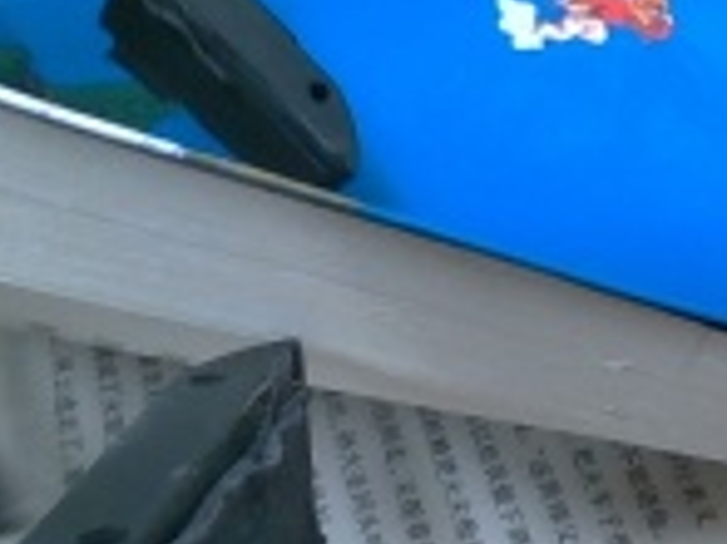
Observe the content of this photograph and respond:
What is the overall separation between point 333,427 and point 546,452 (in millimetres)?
35

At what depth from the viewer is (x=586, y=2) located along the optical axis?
20.4cm

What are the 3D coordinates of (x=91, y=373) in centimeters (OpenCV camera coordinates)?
(-4.3, 1.7, 18.4)

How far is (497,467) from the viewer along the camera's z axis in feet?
0.561

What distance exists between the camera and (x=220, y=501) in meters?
0.075

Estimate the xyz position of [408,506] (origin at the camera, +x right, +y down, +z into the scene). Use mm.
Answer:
(7, 37, 169)

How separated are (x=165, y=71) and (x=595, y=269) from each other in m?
0.069

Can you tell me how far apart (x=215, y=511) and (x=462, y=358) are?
5.5 cm

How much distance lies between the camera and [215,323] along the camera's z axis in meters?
0.125

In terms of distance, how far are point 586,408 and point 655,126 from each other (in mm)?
70

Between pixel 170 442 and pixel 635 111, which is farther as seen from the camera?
pixel 635 111

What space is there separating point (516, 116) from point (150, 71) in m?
0.060

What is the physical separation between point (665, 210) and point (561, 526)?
0.053m

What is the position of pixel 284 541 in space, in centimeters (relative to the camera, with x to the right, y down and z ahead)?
(-0.6, 2.1, 8.4)

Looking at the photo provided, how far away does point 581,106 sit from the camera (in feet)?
0.609

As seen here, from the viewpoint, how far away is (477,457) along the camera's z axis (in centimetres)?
17.3

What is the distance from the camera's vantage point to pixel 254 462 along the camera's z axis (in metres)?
0.081

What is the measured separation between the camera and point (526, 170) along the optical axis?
0.177 meters

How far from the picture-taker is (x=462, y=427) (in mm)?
176
